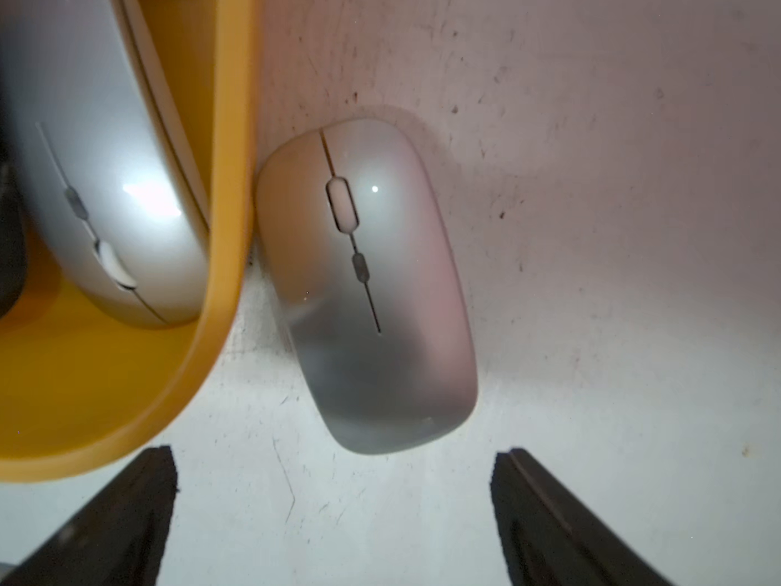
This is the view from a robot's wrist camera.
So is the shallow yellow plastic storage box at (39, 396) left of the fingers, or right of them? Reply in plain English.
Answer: For alignment with the shallow yellow plastic storage box at (39, 396), the direction of travel is left.
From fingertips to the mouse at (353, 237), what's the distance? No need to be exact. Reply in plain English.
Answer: The mouse at (353, 237) lies roughly 6 centimetres from the fingertips.
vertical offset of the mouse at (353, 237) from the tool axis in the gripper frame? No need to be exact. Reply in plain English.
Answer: The gripper's vertical error to the mouse at (353, 237), expressed in its own frame, is 4 centimetres up.
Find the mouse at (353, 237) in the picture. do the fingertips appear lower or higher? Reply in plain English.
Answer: The fingertips are lower in the picture.
